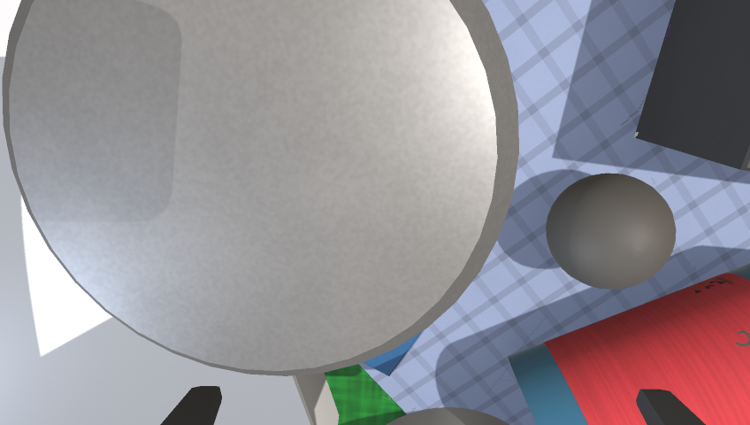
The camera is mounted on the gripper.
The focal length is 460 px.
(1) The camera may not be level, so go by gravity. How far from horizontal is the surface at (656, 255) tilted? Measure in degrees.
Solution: 22 deg.
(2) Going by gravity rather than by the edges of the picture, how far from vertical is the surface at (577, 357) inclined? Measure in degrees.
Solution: 6 deg.
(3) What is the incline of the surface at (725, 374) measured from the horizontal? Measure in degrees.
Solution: 43 deg.
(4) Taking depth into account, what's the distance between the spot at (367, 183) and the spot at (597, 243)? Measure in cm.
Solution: 10.7 cm.
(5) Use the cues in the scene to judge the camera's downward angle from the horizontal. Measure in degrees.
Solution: 72 deg.
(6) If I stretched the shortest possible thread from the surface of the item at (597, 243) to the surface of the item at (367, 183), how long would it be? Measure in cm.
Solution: 4.7 cm.
